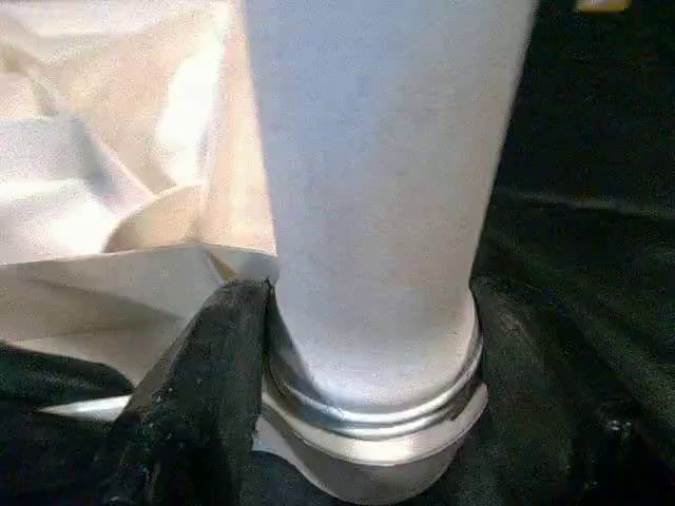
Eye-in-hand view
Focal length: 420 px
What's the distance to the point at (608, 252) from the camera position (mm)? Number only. 191
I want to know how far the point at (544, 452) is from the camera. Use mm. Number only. 74
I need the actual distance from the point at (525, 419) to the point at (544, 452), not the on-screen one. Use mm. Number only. 7
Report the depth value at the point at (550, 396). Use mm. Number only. 74
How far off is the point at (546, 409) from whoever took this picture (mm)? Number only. 74
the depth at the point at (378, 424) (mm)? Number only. 85
